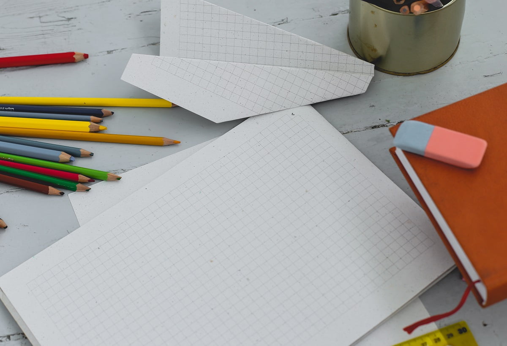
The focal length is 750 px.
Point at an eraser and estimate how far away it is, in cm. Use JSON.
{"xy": [440, 143], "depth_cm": 48.4}
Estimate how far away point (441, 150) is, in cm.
48.2
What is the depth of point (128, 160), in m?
0.591
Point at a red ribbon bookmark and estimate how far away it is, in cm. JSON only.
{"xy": [440, 315], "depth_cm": 49.8}
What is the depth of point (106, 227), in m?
0.556
